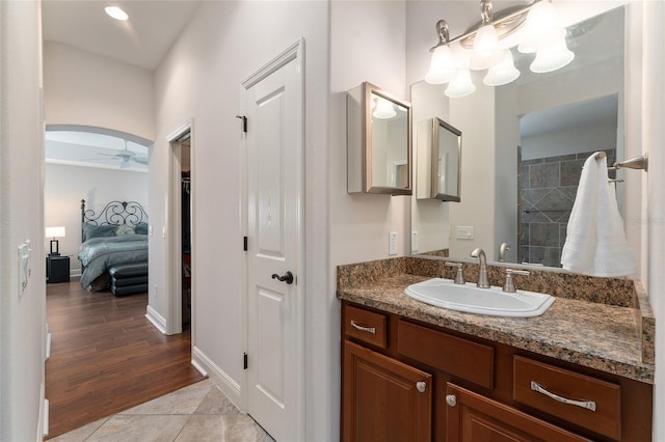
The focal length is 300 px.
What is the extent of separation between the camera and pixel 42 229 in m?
2.15

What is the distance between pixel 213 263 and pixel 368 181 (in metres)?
1.60

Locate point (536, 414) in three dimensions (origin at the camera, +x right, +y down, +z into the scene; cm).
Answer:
(59, 56, 87)

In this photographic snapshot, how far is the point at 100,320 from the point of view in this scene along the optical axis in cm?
373

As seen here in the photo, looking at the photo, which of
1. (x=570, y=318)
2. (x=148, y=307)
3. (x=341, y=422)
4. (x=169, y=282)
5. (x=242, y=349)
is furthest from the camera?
(x=148, y=307)

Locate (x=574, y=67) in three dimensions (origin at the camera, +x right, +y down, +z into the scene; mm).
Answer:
(1021, -648, 1269)

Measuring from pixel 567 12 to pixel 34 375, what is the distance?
2.66m

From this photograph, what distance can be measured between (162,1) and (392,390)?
3269 millimetres

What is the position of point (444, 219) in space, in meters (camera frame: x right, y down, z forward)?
(0.63, -0.01, 1.69)

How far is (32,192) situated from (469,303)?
1926mm

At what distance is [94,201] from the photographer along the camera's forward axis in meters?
7.05

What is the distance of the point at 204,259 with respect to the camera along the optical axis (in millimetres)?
2562

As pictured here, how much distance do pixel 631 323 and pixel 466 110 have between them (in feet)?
3.74

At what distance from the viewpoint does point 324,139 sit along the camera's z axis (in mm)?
1411

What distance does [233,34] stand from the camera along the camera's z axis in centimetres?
212

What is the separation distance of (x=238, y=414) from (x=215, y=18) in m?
2.88

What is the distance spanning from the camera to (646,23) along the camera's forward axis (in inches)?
38.3

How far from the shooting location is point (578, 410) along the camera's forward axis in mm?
792

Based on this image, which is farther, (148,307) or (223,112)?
(148,307)

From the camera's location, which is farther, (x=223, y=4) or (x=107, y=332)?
(x=107, y=332)

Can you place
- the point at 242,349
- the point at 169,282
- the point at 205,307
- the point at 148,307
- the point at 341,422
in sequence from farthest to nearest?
the point at 148,307 > the point at 169,282 > the point at 205,307 > the point at 242,349 > the point at 341,422

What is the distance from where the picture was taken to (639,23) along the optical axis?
1.11 m

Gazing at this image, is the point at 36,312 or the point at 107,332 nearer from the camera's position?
the point at 36,312
